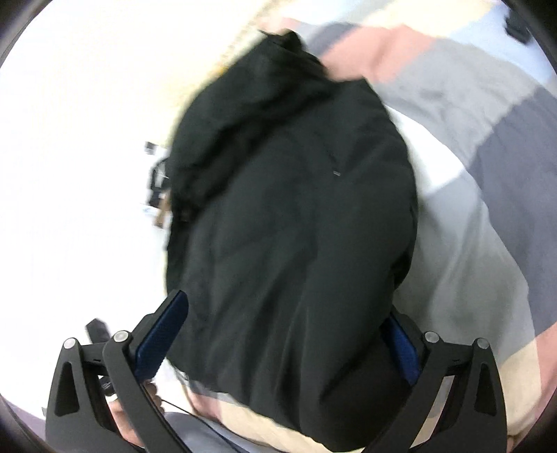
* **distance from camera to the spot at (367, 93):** 17 cm.
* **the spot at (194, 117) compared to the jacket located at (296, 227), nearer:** The jacket located at (296, 227).
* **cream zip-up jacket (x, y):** Not in this picture.
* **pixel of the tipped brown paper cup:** Not in view.
